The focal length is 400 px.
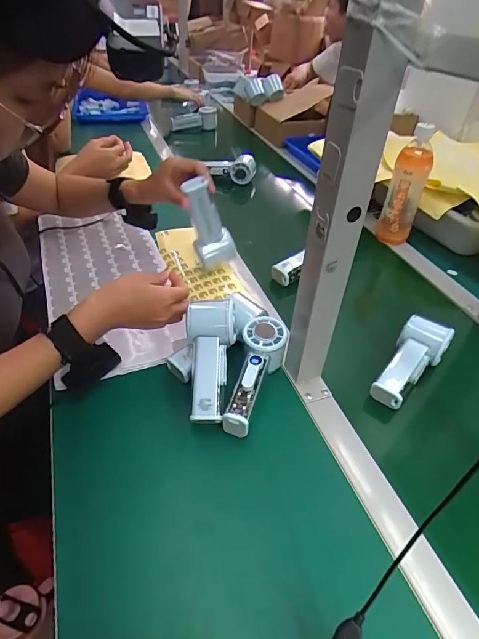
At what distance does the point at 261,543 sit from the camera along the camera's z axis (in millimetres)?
386

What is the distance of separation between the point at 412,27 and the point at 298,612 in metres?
0.460

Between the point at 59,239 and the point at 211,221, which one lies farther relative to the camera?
the point at 59,239

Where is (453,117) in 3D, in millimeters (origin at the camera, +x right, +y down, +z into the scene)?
(662, -626, 1237)

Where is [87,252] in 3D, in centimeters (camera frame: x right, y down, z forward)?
(-27.8, -12.2, 72.8)

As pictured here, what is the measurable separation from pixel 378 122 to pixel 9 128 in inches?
12.62

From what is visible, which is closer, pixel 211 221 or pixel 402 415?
pixel 211 221

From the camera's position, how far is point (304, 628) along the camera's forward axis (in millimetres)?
330

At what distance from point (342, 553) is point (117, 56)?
511mm

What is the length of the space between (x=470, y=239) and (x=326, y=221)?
0.539 meters

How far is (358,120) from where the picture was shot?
31.3cm

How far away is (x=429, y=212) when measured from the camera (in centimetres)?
77.4

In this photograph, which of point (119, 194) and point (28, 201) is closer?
point (119, 194)

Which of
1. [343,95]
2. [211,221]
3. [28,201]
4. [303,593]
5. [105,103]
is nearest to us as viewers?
[343,95]

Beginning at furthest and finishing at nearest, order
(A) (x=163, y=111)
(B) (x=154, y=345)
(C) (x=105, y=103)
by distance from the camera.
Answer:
1. (A) (x=163, y=111)
2. (C) (x=105, y=103)
3. (B) (x=154, y=345)

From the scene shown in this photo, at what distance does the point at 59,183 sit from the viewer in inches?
28.64

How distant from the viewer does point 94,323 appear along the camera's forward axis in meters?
0.471

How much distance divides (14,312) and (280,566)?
431 millimetres

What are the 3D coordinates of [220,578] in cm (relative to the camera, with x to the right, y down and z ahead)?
(-1.8, 23.6, 36.5)

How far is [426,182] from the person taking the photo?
75.1 centimetres

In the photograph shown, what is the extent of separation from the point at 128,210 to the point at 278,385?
0.426 m

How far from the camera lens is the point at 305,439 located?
1.541 feet

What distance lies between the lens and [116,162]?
90.9 cm
